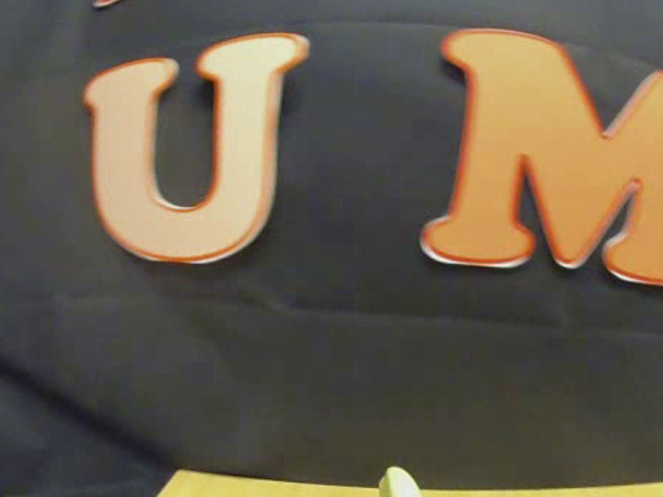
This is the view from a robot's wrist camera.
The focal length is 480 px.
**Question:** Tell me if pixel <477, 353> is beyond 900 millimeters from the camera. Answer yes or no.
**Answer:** No

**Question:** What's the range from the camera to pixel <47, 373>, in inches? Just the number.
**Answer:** 25.4

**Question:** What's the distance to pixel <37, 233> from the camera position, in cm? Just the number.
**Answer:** 61.2

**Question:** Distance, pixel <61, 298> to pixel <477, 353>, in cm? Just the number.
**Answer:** 60.3

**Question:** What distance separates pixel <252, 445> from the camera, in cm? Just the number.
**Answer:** 62.7

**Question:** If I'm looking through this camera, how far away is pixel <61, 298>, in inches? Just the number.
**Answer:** 24.4

